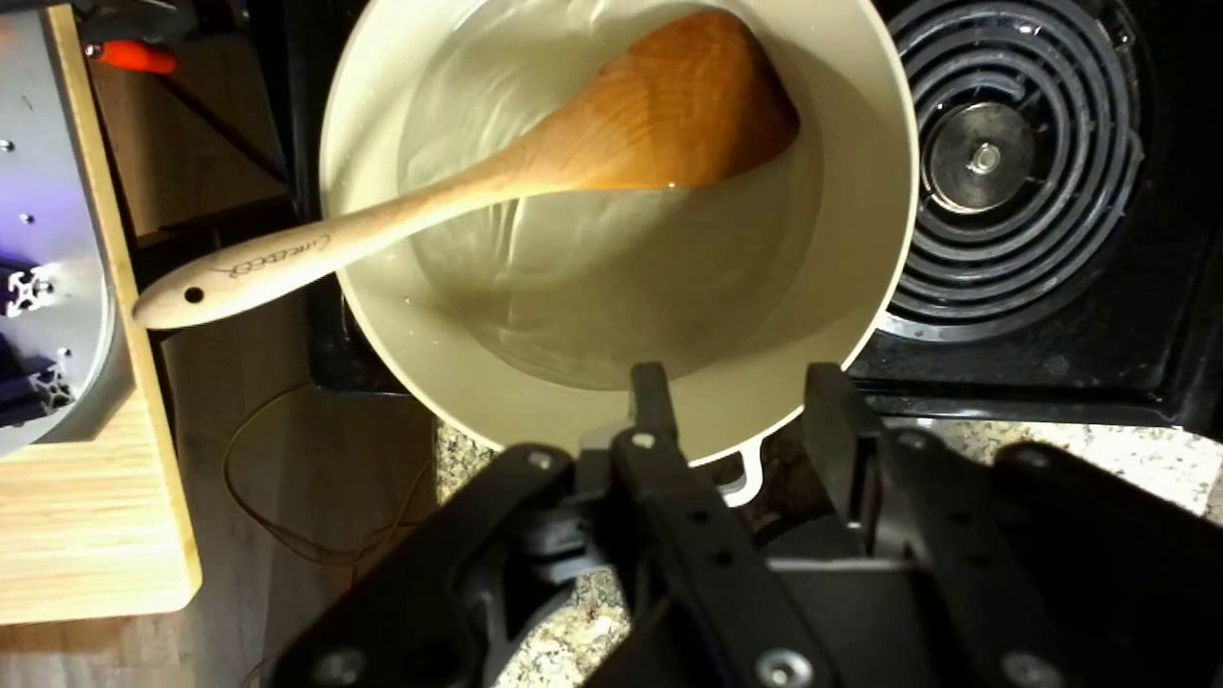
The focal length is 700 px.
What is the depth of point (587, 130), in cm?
32.5
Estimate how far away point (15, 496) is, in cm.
45.5
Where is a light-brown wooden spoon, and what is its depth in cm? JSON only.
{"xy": [681, 116], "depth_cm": 34.1}
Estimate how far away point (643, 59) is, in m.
0.34
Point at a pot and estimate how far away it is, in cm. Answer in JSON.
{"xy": [829, 273], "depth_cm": 34.5}
